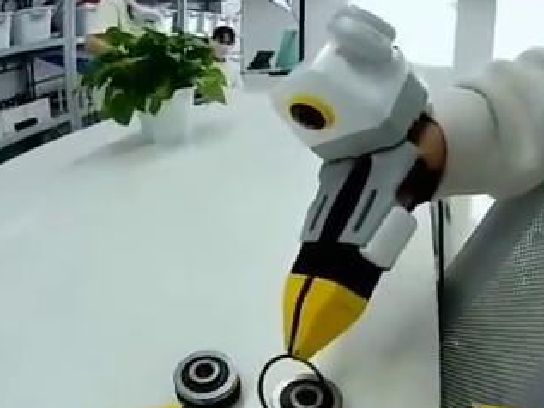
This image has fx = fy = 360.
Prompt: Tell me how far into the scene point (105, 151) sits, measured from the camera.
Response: Looks like 85.7 cm.

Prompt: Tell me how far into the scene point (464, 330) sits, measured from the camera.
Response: Looks like 26.3 cm.

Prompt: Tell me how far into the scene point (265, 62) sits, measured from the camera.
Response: Looks like 216.8 cm.

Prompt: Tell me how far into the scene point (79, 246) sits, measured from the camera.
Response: Looks like 41.2 cm.

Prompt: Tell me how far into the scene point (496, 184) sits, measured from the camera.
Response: Looks like 23.0 cm.

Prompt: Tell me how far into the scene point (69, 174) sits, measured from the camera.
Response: Looks like 71.6 cm.

